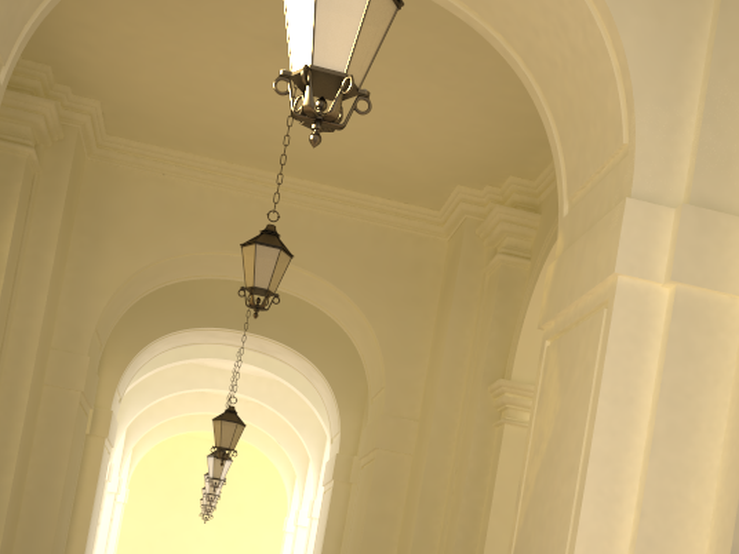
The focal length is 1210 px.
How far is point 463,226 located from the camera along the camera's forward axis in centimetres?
1473

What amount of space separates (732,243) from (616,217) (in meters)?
0.65

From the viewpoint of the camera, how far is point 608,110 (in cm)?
735

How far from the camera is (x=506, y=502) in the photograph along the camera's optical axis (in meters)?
12.8

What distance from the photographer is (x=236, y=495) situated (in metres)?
40.6

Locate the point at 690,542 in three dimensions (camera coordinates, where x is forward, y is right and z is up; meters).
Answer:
(6.31, 1.73, -1.40)

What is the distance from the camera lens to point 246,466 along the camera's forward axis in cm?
4092

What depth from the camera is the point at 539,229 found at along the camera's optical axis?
1370 centimetres

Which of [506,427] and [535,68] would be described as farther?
[506,427]

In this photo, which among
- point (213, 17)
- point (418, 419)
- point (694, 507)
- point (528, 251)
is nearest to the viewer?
point (694, 507)

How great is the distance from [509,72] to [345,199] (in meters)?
4.18

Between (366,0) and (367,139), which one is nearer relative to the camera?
(366,0)

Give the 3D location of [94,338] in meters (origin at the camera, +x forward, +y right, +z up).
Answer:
(14.93, -3.32, -0.75)

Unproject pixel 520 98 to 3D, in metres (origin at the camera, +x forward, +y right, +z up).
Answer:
(12.10, 1.44, 1.65)

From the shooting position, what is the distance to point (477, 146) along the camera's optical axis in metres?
13.4

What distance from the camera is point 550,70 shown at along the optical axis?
8.02m

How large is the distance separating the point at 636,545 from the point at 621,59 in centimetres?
270

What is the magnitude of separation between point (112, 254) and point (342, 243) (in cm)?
278

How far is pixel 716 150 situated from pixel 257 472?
116ft

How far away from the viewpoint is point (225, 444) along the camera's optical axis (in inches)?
683

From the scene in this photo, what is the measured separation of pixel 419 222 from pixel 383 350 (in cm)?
165

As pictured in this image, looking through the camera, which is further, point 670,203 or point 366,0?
point 670,203

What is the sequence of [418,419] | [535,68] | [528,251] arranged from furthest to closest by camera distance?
[418,419], [528,251], [535,68]
